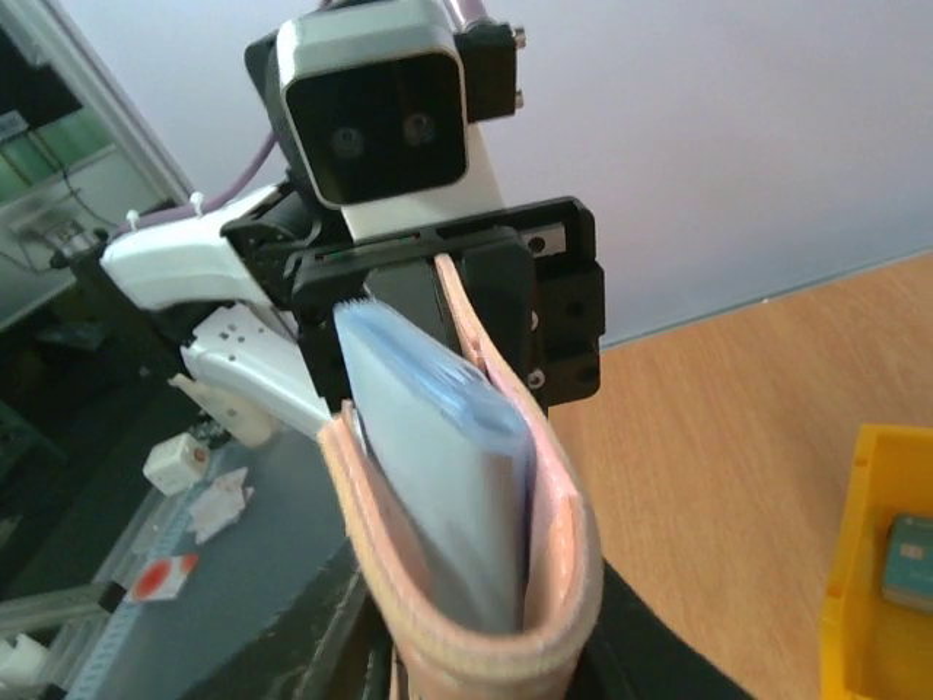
1. Give the sideways, vertical and forward/back distances from the fingertips to the yellow tray @ <876, 642>. (Unit: millimeters) Reply in plain English.
For the tool tip to get to the yellow tray @ <876, 642>, move it 243 mm right, 232 mm down and 157 mm forward.
2. Is 15 mm more than the distance from the fingertips to the card holder @ <455, 662>?
No
